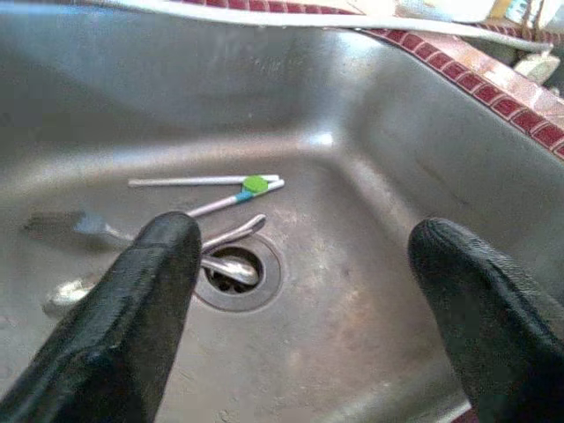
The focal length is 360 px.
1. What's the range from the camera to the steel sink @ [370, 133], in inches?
15.3 in
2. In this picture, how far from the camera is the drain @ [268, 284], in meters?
0.301 m
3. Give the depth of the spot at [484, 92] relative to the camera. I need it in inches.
11.5 in
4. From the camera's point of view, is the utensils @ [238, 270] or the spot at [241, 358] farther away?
the utensils @ [238, 270]
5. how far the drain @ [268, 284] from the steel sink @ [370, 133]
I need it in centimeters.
20.3 cm
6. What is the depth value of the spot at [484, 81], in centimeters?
30.0 cm
